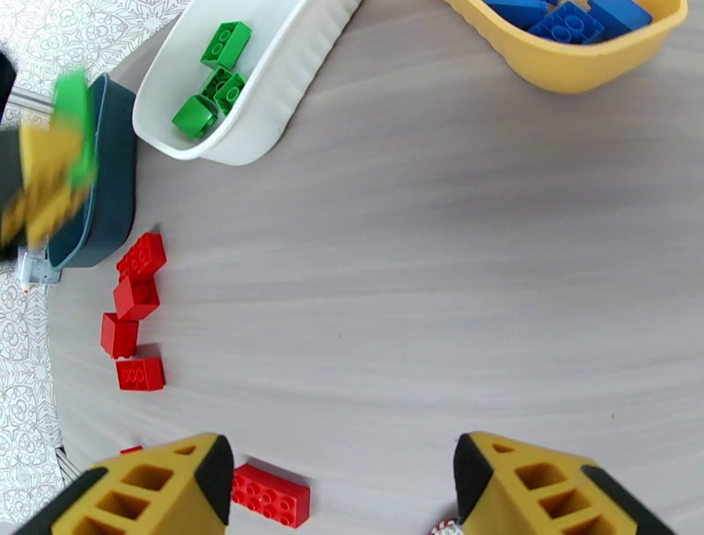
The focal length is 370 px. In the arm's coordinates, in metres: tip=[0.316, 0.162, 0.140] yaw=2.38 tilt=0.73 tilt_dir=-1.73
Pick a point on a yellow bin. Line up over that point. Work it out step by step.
Yellow bin: pixel (558, 68)
Where the gripper would land: (454, 376)
Gap right in the picture ≈ 0.079 m
Gap up in the picture ≈ 0.159 m
Picture right, in the arm's axes = (cos(yaw), sin(yaw)) = (cos(2.38), sin(2.38)) = (-0.724, 0.690)
Picture up, in the arm's axes = (-sin(yaw), cos(yaw)) = (-0.690, -0.724)
Move = gap right × picture right + gap up × picture up = 0.079 × (-0.724, 0.690) + 0.159 × (-0.690, -0.724) = (-0.167, -0.061) m
Target = tip + move = (0.316, 0.162) + (-0.167, -0.061) = (0.149, 0.101) m
Length of the move = √((-0.167)² + (-0.061)²) = 0.178 m
Already lined up (within 0.02 m)? 0.178 ≥ 0.02, so no
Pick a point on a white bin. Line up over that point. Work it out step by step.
White bin: pixel (294, 32)
Where the gripper would land: (454, 376)
Gap right in the picture ≈ -0.074 m
Gap up in the picture ≈ 0.217 m
Picture right, in the arm's axes = (cos(yaw), sin(yaw)) = (cos(2.38), sin(2.38)) = (-0.724, 0.690)
Picture up, in the arm's axes = (-sin(yaw), cos(yaw)) = (-0.690, -0.724)
Move = gap right × picture right + gap up × picture up = -0.074 × (-0.724, 0.690) + 0.217 × (-0.690, -0.724) = (-0.096, -0.208) m
Target = tip + move = (0.316, 0.162) + (-0.096, -0.208) = (0.220, -0.046) m
Length of the move = √((-0.096)² + (-0.208)²) = 0.229 m
Already lined up (within 0.02 m)? 0.229 ≥ 0.02, so no
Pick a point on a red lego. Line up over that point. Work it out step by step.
Red lego: pixel (282, 500)
Where the gripper would land: (454, 376)
Gap right in the picture ≈ -0.112 m
Gap up in the picture ≈ -0.098 m
Picture right, in the arm's axes = (cos(yaw), sin(yaw)) = (cos(2.38), sin(2.38)) = (-0.724, 0.690)
Picture up, in the arm's axes = (-sin(yaw), cos(yaw)) = (-0.690, -0.724)
Move = gap right × picture right + gap up × picture up = -0.112 × (-0.724, 0.690) + (-0.098) × (-0.690, -0.724) = (0.149, -0.006) m
Target = tip + move = (0.316, 0.162) + (0.149, -0.006) = (0.465, 0.156) m
Length of the move = √(0.149² + (-0.006)²) = 0.149 m
Already lined up (within 0.02 m)? 0.149 ≥ 0.02, so no
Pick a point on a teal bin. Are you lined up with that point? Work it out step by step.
Teal bin: pixel (101, 225)
Where the gripper would land: (454, 376)
Gap right in the picture ≈ -0.321 m
Gap up in the picture ≈ 0.121 m
Picture right, in the arm's axes = (cos(yaw), sin(yaw)) = (cos(2.38), sin(2.38)) = (-0.724, 0.690)
Picture up, in the arm's axes = (-sin(yaw), cos(yaw)) = (-0.690, -0.724)
Move = gap right × picture right + gap up × picture up = -0.321 × (-0.724, 0.690) + 0.121 × (-0.690, -0.724) = (0.149, -0.309) m
Target = tip + move = (0.316, 0.162) + (0.149, -0.309) = (0.465, -0.147) m
Length of the move = √(0.149² + (-0.309)²) = 0.343 m
Lined up (within 0.02 m)? 0.343 ≥ 0.02, so no
